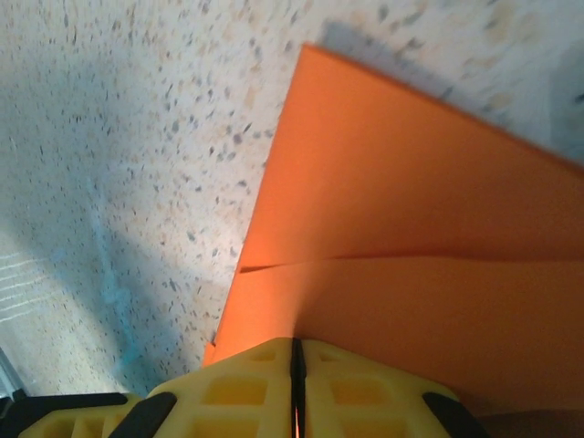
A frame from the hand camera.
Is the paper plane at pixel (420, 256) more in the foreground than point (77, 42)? Yes.
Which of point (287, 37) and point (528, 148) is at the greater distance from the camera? point (287, 37)
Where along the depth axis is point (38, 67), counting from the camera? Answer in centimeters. 17.8
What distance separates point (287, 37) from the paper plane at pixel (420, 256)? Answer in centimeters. 5.4
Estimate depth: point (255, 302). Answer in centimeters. 10.0
